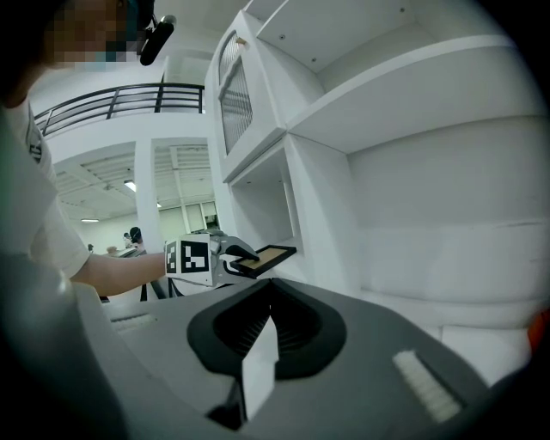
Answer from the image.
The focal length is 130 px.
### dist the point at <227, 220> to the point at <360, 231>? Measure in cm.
126.4 centimetres

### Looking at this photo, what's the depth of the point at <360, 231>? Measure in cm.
32.8 centimetres

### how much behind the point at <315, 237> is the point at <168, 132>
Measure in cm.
110.0 centimetres

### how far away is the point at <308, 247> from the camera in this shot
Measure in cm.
19.7 centimetres

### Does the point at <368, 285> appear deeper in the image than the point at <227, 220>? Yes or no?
no

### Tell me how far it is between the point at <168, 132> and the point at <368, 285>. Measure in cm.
238.4 centimetres

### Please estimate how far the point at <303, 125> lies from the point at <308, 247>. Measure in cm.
18.4 centimetres

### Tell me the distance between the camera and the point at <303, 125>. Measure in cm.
16.0 centimetres

